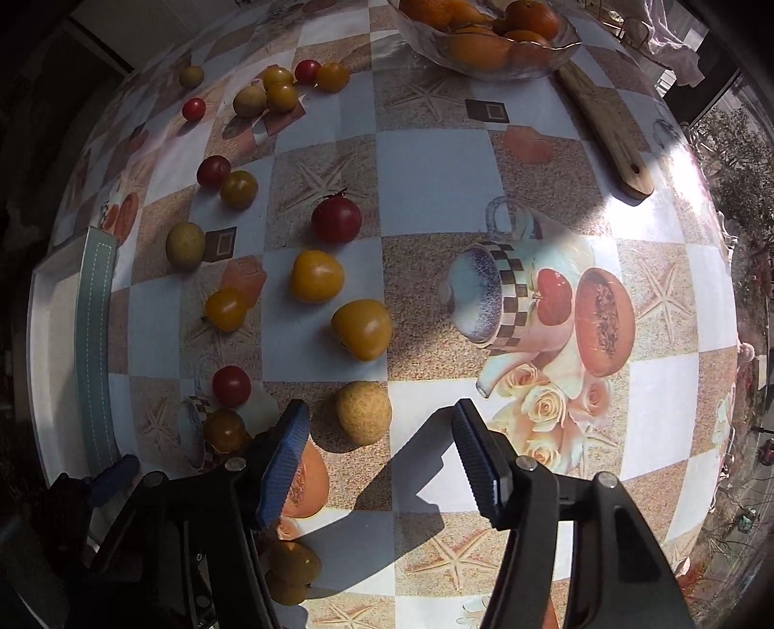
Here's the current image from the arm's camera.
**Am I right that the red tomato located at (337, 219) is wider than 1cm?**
Yes.

